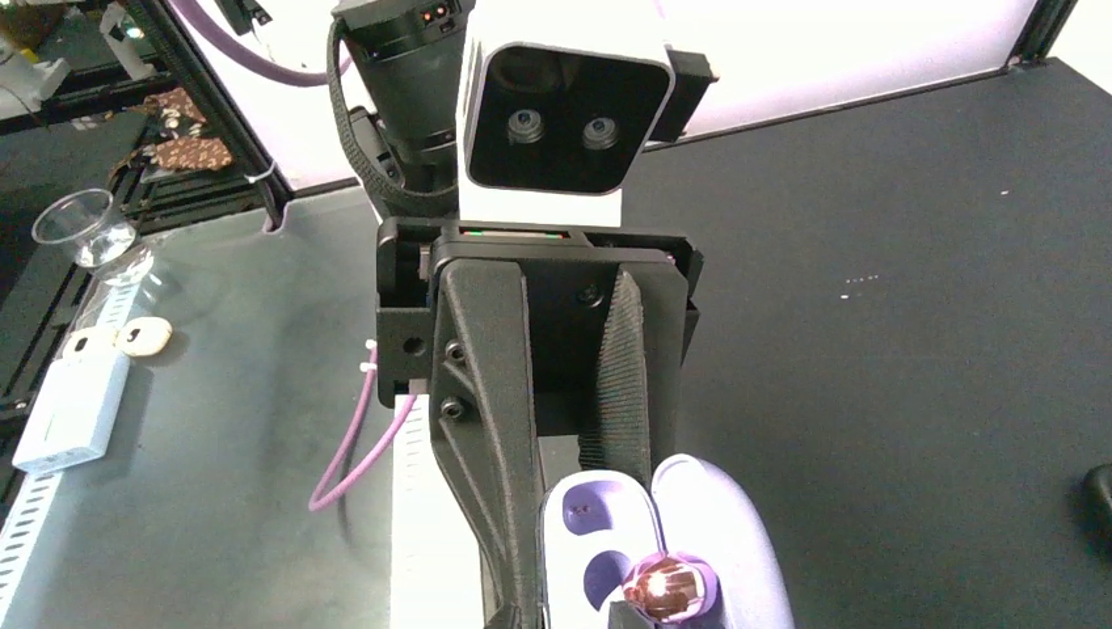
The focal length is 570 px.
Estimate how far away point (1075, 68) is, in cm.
69.3
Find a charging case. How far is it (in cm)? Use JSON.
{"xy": [607, 524], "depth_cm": 13.0}
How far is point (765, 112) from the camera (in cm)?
72.5
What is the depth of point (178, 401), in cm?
57.6
